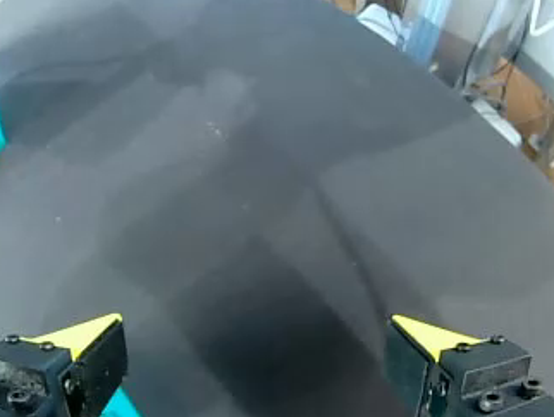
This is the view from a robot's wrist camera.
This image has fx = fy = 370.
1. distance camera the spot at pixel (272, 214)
That's 453 mm.
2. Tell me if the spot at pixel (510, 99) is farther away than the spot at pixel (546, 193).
yes
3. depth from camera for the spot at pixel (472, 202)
451 mm.
